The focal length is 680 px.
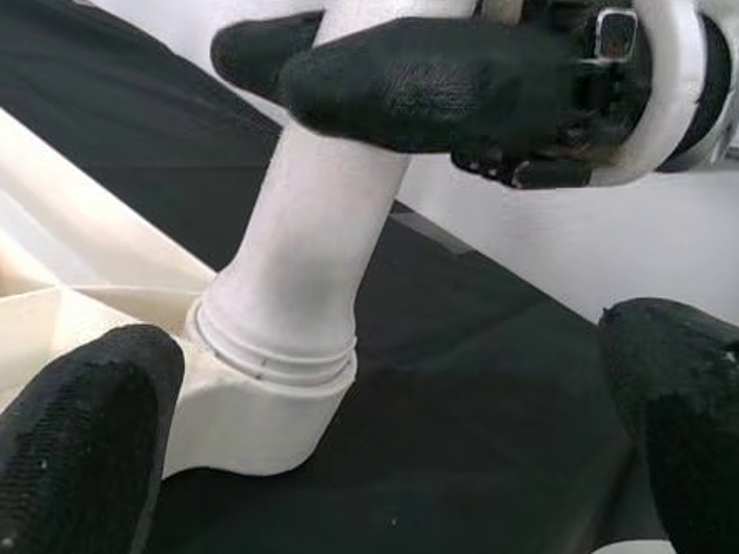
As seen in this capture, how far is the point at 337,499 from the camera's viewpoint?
0.230 meters

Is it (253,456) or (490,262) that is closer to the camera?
(253,456)

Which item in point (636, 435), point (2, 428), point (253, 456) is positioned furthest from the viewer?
point (253, 456)

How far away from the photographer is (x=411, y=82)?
12.8cm

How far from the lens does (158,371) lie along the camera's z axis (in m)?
0.091

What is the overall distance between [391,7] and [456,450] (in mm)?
182

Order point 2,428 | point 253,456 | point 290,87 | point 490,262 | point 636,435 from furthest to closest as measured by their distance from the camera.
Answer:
point 490,262, point 253,456, point 290,87, point 636,435, point 2,428

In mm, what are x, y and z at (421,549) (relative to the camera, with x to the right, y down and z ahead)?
(17, 91, 227)

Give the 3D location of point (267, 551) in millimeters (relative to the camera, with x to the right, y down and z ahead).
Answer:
(-31, 82, 203)

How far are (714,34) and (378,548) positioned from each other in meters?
0.183

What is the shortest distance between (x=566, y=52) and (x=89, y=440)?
13.3 cm

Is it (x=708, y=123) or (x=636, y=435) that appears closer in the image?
(x=636, y=435)

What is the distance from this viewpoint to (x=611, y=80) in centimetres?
16.5

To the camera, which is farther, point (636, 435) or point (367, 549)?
point (367, 549)

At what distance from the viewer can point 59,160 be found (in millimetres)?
290

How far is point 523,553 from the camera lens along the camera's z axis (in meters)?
0.250

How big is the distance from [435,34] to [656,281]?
13.47 inches

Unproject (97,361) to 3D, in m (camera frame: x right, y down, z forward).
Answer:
(-0.033, 0.010, 0.082)

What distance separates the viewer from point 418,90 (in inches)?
5.07

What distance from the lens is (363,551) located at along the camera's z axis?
0.217m

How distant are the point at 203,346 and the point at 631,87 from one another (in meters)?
0.143

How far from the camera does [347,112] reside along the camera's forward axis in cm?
13.0

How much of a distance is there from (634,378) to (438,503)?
0.173m
